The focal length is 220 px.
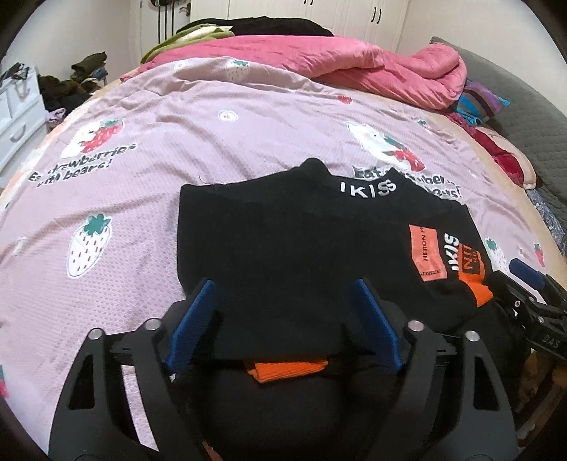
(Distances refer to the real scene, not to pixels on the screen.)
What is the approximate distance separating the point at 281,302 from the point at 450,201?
31.0 centimetres

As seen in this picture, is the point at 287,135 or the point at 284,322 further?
the point at 287,135

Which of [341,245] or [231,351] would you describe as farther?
[341,245]

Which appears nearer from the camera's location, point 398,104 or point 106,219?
point 106,219

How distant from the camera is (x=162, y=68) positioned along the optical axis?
0.362 metres

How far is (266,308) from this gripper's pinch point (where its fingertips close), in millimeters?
28

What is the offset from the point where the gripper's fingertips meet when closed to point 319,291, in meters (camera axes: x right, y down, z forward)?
(0.028, 0.016, 0.032)

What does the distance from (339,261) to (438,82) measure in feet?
4.584

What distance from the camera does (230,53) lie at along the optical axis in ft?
1.634

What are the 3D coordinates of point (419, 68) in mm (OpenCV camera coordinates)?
(757, -875, 796)

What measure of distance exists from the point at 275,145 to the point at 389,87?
29.91 inches

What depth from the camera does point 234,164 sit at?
9.94 inches

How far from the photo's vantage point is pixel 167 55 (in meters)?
0.510

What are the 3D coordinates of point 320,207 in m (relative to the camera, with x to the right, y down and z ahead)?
(0.039, -0.018, 0.225)

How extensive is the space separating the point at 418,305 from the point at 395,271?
0.040 m

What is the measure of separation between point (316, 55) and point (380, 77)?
347 millimetres

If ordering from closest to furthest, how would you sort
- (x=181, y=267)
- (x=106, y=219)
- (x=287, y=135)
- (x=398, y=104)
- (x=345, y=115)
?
(x=181, y=267), (x=106, y=219), (x=287, y=135), (x=345, y=115), (x=398, y=104)

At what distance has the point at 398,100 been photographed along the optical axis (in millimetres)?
737

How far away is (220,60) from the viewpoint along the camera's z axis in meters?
0.386

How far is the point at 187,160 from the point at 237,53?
1.664 feet

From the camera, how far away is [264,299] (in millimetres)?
149

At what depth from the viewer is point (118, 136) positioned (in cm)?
27.1

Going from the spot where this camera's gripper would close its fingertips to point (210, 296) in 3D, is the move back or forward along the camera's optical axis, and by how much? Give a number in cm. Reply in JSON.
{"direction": "back", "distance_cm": 3.0}

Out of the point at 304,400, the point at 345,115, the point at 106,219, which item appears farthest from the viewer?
the point at 345,115

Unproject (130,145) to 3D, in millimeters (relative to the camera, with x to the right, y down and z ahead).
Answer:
(-233, -122, 256)

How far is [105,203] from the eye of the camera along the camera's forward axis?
187 mm

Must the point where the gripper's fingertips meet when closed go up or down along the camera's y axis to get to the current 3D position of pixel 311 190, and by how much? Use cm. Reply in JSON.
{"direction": "up", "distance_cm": 7.3}
